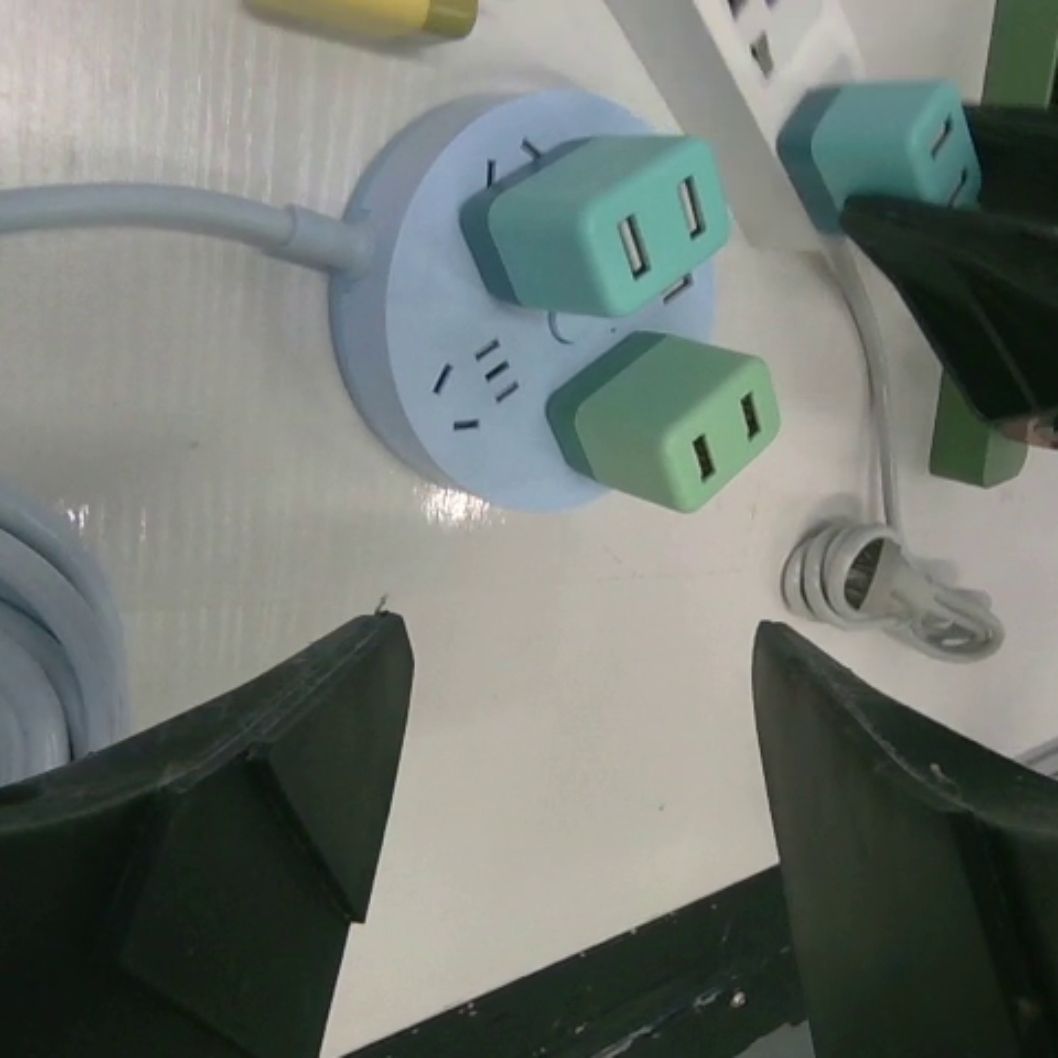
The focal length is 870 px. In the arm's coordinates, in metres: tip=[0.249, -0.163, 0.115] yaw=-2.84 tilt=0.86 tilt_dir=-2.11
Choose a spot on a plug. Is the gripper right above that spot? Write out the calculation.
Plug: pixel (666, 417)
Going straight down, the gripper lands at: (325, 488)
Gap right in the picture ≈ 0.056 m
Gap up in the picture ≈ 0.022 m
Picture right, in the arm's axes = (cos(yaw), sin(yaw)) = (cos(-2.84), sin(-2.84)) = (-0.955, -0.297)
Picture up, in the arm's axes = (-sin(yaw), cos(yaw)) = (0.297, -0.955)
Move = gap right × picture right + gap up × picture up = 0.056 × (-0.955, -0.297) + 0.022 × (0.297, -0.955) = (-0.047, -0.038) m
Target = tip + move = (0.249, -0.163) + (-0.047, -0.038) = (0.202, -0.201) m
Distance to move = √((-0.047)² + (-0.038)²) = 0.060 m
Lined up (within 0.02 m)? 0.060 ≥ 0.02, so no
